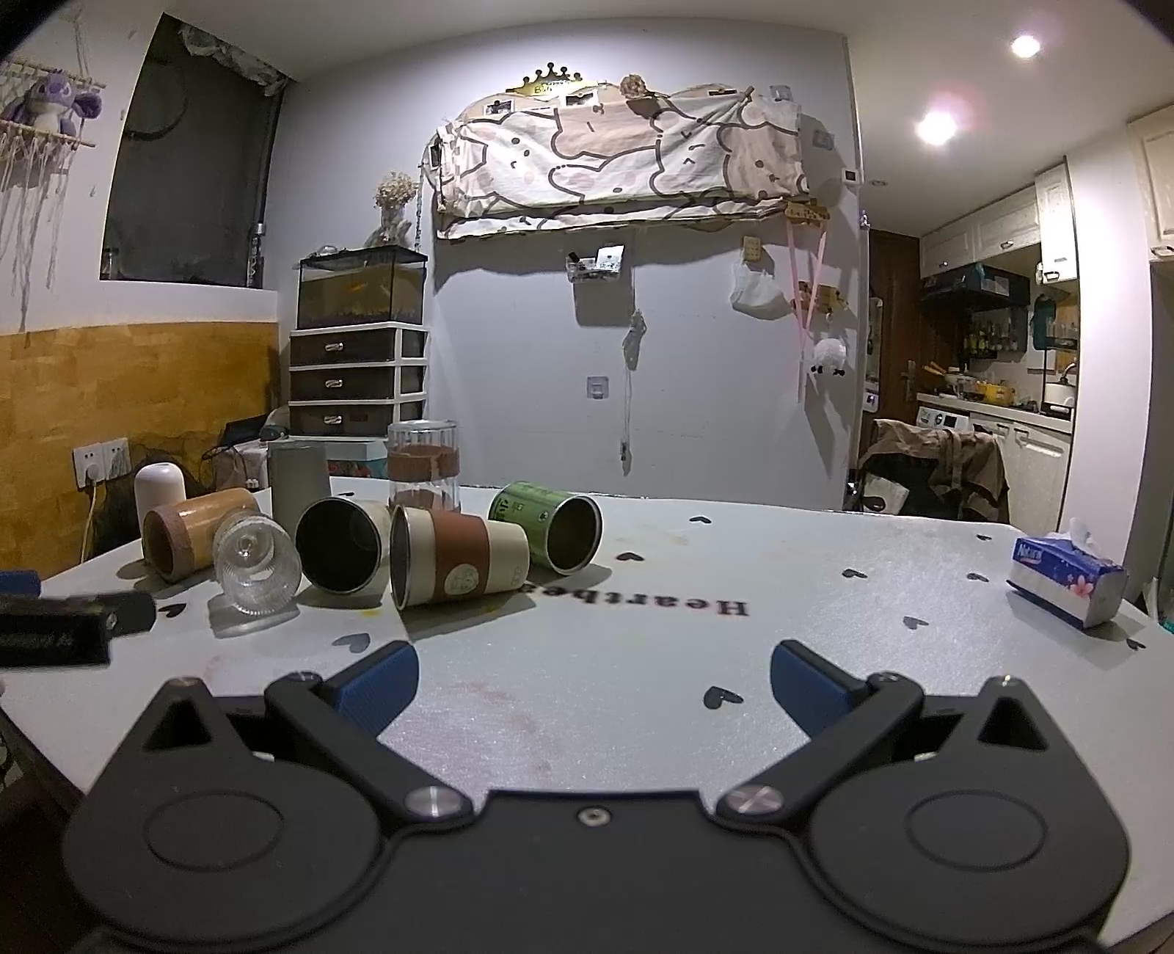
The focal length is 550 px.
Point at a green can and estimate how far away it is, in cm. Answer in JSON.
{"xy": [549, 525], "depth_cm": 46.6}
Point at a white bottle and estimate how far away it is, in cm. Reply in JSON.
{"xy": [159, 489], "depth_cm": 42.3}
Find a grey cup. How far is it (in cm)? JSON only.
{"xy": [296, 478], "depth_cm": 48.7}
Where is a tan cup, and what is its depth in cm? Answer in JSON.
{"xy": [194, 529], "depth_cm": 41.0}
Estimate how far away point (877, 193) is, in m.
2.251
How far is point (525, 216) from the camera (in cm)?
122.4
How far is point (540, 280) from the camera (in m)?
1.300
